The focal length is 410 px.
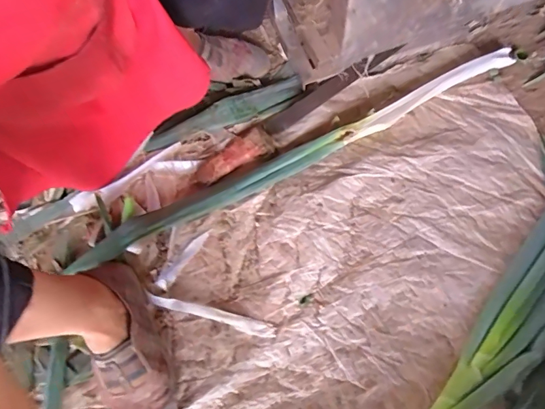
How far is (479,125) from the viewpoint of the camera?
0.664 metres

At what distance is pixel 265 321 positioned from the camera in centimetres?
55.0

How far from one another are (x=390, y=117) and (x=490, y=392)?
0.409m

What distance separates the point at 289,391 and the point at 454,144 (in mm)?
445

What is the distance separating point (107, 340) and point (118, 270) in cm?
11.0

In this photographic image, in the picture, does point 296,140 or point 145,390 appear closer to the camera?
point 145,390

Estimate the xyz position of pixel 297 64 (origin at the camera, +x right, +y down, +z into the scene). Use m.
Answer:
(0.044, -0.247, 0.718)

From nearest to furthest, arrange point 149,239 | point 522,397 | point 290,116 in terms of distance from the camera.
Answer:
point 522,397
point 149,239
point 290,116

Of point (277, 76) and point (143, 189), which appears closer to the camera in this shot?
point (143, 189)

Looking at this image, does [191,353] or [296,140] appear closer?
[191,353]

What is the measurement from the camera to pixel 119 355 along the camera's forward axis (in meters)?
0.495

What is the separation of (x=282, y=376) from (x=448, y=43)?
2.056 ft

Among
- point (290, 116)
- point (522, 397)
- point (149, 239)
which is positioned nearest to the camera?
point (522, 397)

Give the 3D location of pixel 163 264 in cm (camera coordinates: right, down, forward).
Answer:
(-15.8, 8.8, 59.1)

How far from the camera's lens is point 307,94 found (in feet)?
2.285

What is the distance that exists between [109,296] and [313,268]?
0.272 metres

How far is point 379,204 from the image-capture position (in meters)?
0.615

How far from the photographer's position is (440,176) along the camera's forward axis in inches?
24.81

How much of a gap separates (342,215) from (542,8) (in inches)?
22.06

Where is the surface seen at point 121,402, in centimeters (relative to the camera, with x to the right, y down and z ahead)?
(-18.2, 23.8, 48.9)

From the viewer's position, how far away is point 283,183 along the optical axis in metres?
0.632

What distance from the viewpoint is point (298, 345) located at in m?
0.540

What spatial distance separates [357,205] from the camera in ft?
2.022
